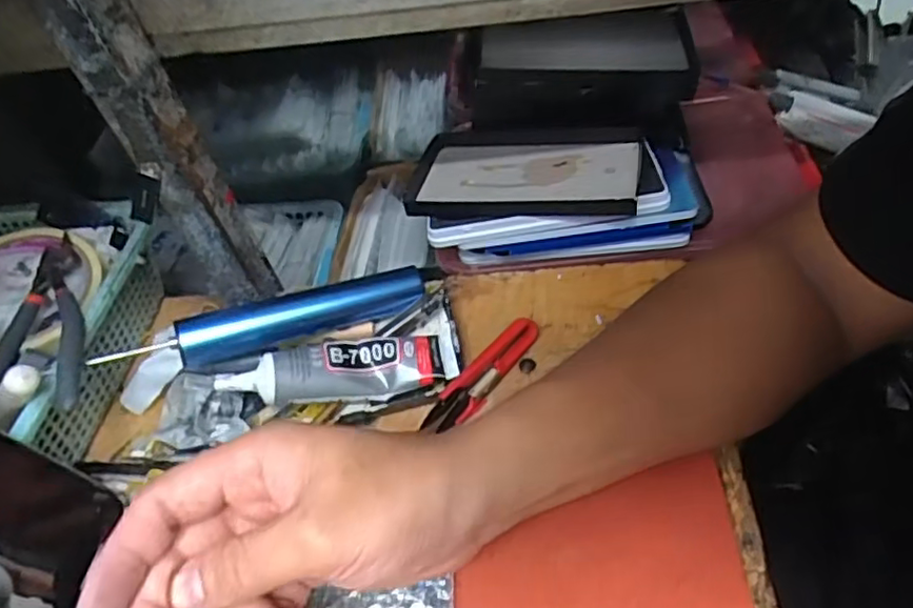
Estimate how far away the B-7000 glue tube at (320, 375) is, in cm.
40.2
